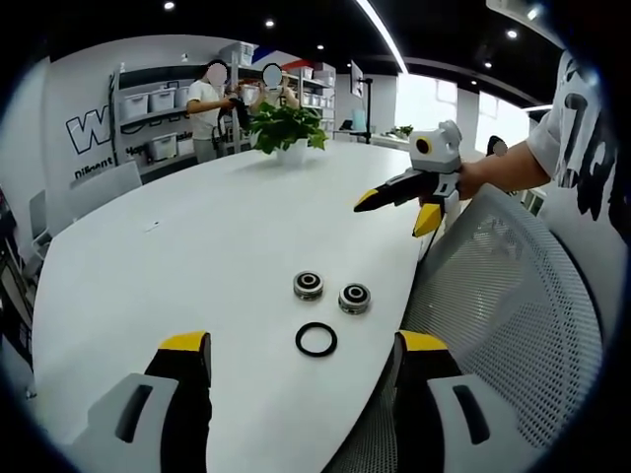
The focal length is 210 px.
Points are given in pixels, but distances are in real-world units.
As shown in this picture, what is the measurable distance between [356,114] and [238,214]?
1.963m

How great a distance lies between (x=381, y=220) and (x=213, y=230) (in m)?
0.384

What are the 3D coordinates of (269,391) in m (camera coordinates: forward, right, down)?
(0.165, -0.041, 0.153)

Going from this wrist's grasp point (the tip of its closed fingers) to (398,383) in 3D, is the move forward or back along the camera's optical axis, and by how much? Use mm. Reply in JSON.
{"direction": "back", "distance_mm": 47}

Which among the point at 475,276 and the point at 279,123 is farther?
the point at 279,123

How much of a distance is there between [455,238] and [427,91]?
569.4 centimetres

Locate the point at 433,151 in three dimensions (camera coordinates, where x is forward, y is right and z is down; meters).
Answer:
(0.238, 0.173, -0.123)

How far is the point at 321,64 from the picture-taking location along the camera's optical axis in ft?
11.426

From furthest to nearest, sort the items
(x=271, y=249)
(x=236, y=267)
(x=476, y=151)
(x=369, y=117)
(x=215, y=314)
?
(x=476, y=151) > (x=369, y=117) > (x=271, y=249) > (x=236, y=267) > (x=215, y=314)

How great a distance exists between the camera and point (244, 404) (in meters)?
0.149

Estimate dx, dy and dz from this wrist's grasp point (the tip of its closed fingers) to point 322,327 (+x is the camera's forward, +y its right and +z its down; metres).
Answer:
(0.120, 0.011, 0.049)

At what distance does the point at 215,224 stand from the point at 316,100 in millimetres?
4184

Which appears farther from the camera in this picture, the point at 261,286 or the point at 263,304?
the point at 261,286

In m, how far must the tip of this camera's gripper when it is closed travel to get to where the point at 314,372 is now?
0.108

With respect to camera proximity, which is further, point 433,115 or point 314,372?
point 433,115

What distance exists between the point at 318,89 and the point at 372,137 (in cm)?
202.6

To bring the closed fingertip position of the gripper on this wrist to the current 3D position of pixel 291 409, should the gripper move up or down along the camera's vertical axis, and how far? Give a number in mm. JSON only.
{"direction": "down", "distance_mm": 105}

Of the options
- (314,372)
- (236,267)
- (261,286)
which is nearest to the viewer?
(314,372)

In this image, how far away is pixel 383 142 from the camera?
305.8 centimetres

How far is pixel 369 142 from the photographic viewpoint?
6.616 feet

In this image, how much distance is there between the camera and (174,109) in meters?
1.473

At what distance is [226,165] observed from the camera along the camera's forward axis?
99.4 centimetres

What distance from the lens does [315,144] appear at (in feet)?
2.746

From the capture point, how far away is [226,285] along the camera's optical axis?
0.291 metres

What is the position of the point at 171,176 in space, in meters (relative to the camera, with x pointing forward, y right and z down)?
(0.888, -0.735, -0.327)

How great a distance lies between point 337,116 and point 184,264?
18.764 feet

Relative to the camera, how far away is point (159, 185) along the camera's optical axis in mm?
772
